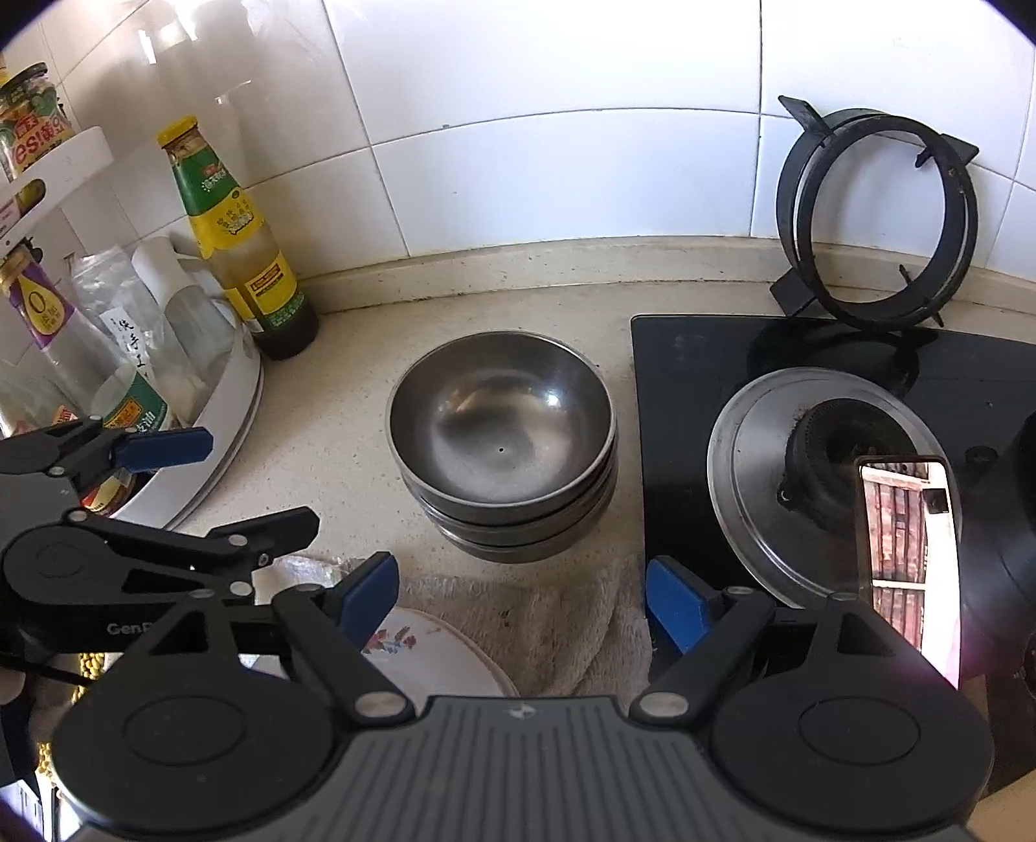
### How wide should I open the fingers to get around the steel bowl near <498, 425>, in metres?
roughly 0.112m

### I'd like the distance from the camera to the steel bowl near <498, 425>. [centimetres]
roughly 26.5cm

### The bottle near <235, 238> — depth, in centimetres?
roughly 33.4cm

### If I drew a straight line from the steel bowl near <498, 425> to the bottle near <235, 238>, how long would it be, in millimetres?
roughly 296mm

